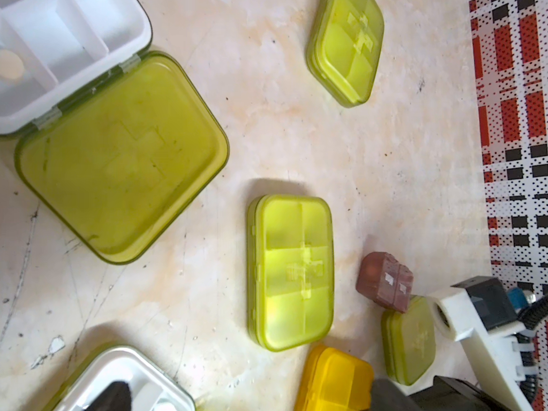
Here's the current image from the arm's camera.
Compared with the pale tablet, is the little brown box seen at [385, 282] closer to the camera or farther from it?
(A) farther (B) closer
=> A
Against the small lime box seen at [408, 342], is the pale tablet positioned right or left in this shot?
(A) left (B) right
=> A
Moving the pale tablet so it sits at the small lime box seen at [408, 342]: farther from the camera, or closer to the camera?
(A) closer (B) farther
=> B
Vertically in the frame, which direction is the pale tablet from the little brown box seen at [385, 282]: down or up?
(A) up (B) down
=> A
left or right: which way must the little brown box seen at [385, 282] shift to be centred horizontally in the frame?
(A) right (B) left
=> B
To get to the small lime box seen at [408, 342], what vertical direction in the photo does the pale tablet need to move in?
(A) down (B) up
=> A
